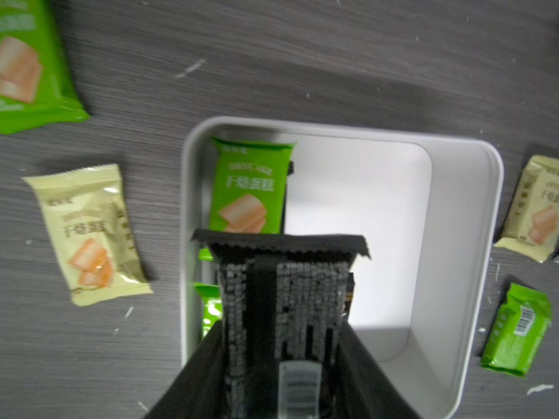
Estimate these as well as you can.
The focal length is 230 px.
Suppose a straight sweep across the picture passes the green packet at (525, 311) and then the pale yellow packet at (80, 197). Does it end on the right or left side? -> Left.
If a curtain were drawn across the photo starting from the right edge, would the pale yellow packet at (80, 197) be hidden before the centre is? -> No.
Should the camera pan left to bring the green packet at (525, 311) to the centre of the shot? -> No.
